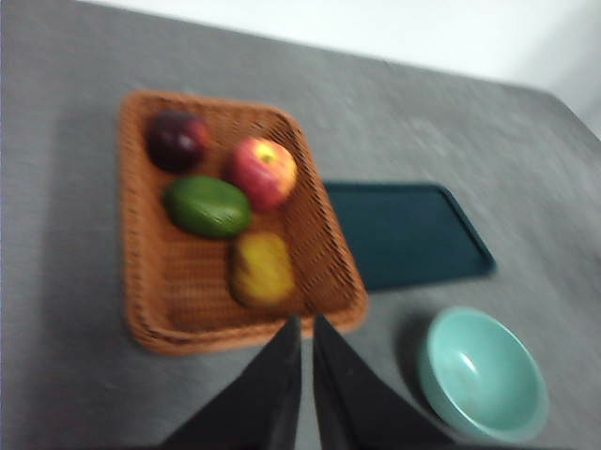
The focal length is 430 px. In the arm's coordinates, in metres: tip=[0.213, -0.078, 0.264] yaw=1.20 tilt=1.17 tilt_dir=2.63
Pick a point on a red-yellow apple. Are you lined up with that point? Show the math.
Red-yellow apple: at (262, 170)
Where the gripper would land if it went straight down: below the picture
Offset right in the picture ~ 0.003 m
Offset up in the picture ~ 0.268 m
Picture right, in the arm's axes = (cos(yaw), sin(yaw)) = (cos(1.20), sin(1.20)) = (0.362, 0.932)
Picture up, in the arm's axes = (-sin(yaw), cos(yaw)) = (-0.932, 0.362)
Move = offset right * picture right + offset up * picture up = 0.003 * (0.362, 0.932) + 0.268 * (-0.932, 0.362) = (-0.249, 0.100) m
Target = tip + move = (0.213, -0.078) + (-0.249, 0.100) = (-0.036, 0.022) m
Length of the move = sqrt((-0.249)**2 + 0.100**2) = 0.268 m
Lined up (within 0.02 m)? 0.268 >= 0.02, so no
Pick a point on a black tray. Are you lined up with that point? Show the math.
Black tray: at (405, 234)
Where the gripper would land if it went straight down: below the picture
Offset right in the picture ~ 0.205 m
Offset up in the picture ~ 0.309 m
Picture right, in the arm's axes = (cos(yaw), sin(yaw)) = (cos(1.20), sin(1.20)) = (0.362, 0.932)
Picture up, in the arm's axes = (-sin(yaw), cos(yaw)) = (-0.932, 0.362)
Move = offset right * picture right + offset up * picture up = 0.205 * (0.362, 0.932) + 0.309 * (-0.932, 0.362) = (-0.214, 0.303) m
Target = tip + move = (0.213, -0.078) + (-0.214, 0.303) = (-0.001, 0.225) m
Length of the move = sqrt((-0.214)**2 + 0.303**2) = 0.371 m
Lined up (within 0.02 m)? 0.371 >= 0.02, so no
